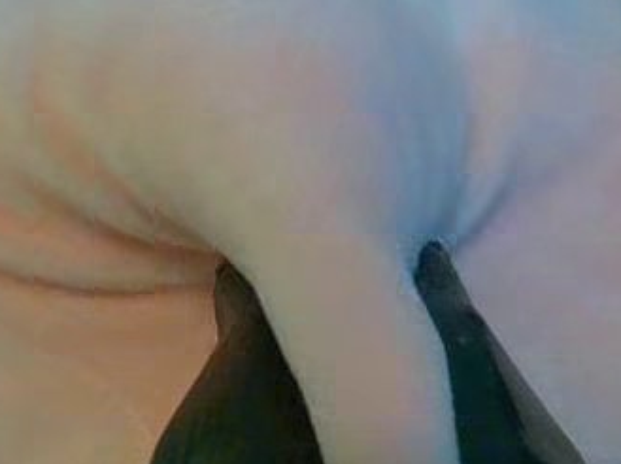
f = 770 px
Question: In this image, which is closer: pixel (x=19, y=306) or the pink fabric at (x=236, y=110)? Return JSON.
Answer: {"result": "pink fabric at (x=236, y=110)"}

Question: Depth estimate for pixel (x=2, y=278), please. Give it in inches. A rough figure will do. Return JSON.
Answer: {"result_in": 5}

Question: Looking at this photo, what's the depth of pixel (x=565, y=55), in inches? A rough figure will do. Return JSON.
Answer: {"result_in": 5}

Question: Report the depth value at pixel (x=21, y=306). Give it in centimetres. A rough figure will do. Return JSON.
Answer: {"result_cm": 12}

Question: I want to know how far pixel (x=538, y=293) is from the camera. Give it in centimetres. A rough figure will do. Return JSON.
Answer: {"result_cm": 11}

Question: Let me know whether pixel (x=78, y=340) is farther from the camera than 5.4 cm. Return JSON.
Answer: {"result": true}

